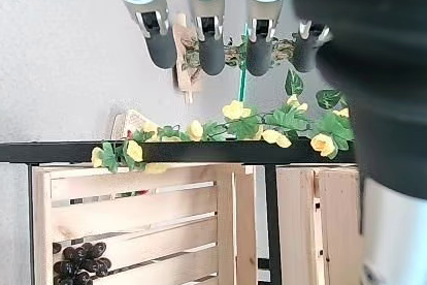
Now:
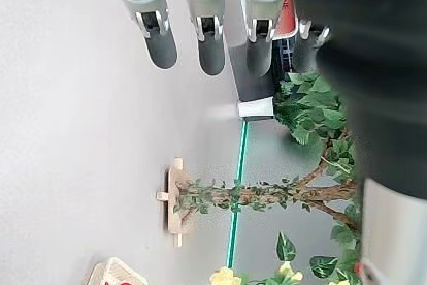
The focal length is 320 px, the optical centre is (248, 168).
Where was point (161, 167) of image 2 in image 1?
hidden
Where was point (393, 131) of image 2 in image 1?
on the gripper
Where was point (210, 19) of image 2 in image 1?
on the gripper
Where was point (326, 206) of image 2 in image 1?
hidden
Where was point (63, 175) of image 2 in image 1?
[65, 24]
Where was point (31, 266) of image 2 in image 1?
[56, 116]
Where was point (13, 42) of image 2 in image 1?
out of view
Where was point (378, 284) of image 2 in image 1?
on the gripper
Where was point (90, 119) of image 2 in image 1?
out of view
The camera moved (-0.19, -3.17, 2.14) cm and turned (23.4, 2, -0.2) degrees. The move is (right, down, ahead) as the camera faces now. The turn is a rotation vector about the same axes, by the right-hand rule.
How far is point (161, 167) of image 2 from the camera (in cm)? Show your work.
In image 1: hidden, so can't triangulate
Depth by eye ≈ 121.5 cm
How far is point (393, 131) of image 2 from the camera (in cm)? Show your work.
In image 1: it moves with the camera, so can't triangulate
Depth by eye ≈ 6.2 cm
